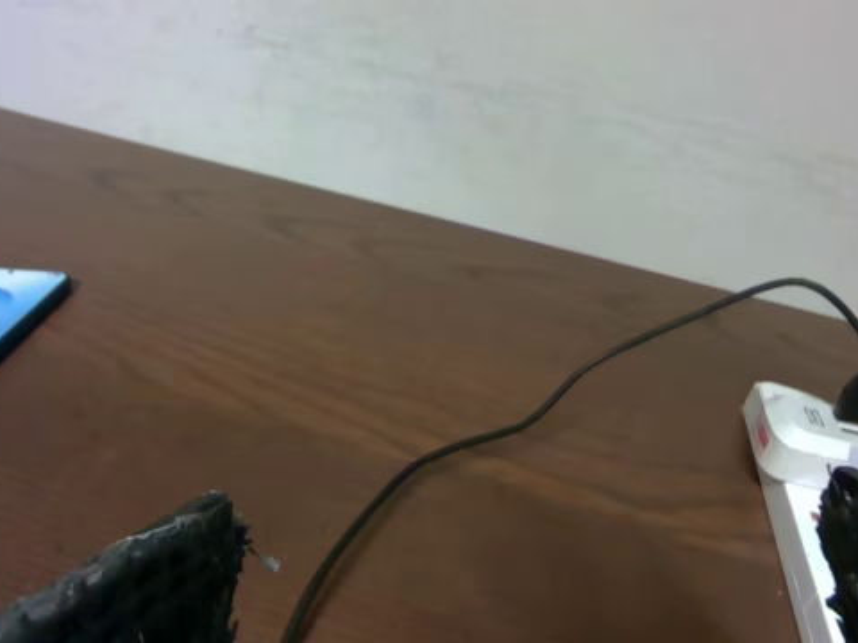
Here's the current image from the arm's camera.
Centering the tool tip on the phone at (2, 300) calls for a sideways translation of 0.329 metres left.
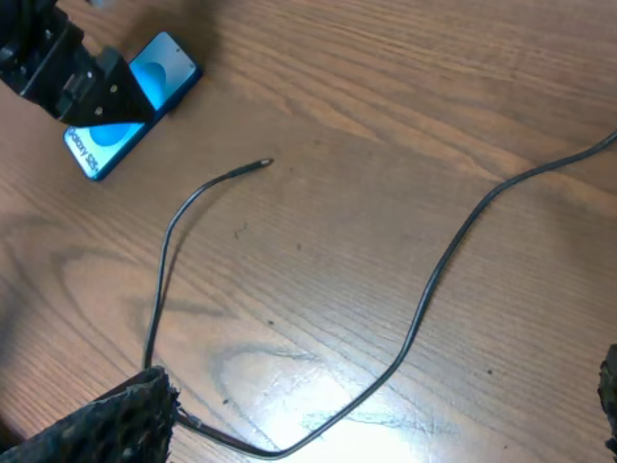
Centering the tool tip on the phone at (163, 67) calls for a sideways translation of 0.206 metres left.
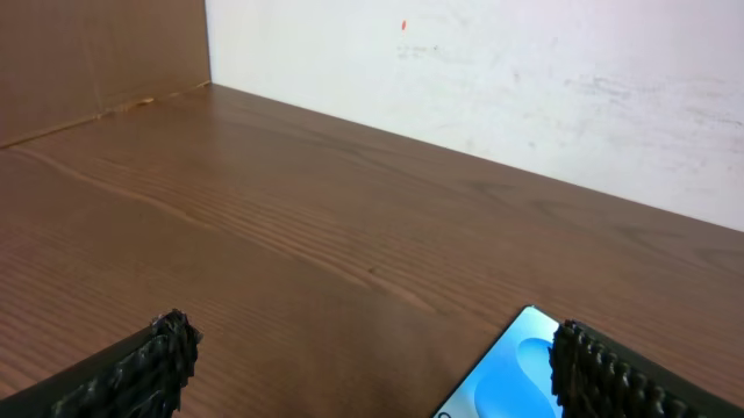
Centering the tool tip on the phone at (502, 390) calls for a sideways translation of 0.090 metres right.
